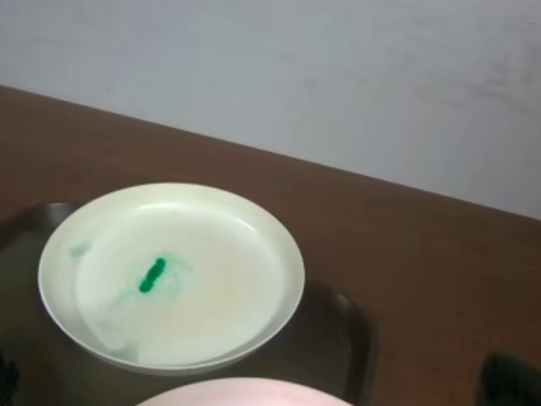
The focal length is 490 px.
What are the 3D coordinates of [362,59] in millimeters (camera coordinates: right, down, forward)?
(107, -168, 573)

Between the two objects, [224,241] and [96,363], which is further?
[224,241]

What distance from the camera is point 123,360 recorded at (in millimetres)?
304

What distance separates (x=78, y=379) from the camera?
0.933 ft

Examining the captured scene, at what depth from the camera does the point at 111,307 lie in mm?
340

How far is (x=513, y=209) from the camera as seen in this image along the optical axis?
1.995ft

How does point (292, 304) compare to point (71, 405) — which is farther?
point (292, 304)

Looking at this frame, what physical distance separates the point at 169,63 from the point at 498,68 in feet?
1.278

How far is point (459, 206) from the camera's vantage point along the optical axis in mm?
599

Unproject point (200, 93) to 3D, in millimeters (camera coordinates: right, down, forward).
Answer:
(-92, -142, 631)

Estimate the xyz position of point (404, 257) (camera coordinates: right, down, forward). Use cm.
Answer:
(12.7, 5.2, 47.3)

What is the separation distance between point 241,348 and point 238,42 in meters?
0.396

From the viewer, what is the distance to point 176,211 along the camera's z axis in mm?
436

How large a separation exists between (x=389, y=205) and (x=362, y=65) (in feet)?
0.546

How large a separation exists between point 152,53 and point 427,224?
397 mm

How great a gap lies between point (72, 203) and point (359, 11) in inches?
14.72

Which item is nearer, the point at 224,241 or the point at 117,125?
the point at 224,241

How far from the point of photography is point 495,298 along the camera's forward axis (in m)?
0.444

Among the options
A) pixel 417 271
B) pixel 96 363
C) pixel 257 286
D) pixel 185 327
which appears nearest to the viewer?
pixel 96 363

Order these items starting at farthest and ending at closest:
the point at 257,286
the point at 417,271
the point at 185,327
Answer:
the point at 417,271 > the point at 257,286 > the point at 185,327

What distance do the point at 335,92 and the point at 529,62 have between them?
0.209 metres

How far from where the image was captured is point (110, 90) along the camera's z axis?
65.3 cm

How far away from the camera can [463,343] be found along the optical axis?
0.383 meters
